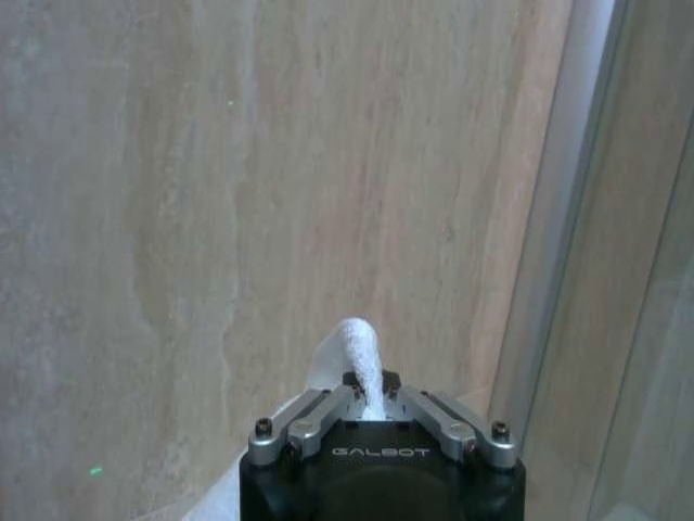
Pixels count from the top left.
What's the distance from my viewpoint to the spot at column 360, row 310? Tell me briefly.

31.2cm.

Is it the case that the spot at column 613, row 232 lies farther from the camera than the spot at column 121, row 48? Reply YES or NO.

YES

dist the spot at column 360, row 310 to the spot at column 320, row 159? Tell me briefly.

Close to 10.7cm.

Give the depth of the spot at column 320, row 159 relative to the camera. Tell me briefly.

It's 26.2cm away.

Need depth of the spot at column 532, row 327 from the camera. Tell me briefly.

Its depth is about 42.9cm.

camera to the spot at column 438, row 300 distance pls
Tell me briefly.

The camera is 36.8cm from the spot at column 438, row 300.

Find the distance between the spot at column 360, row 130 and the camera. Tell me briefly.

I'd estimate 27.6cm.

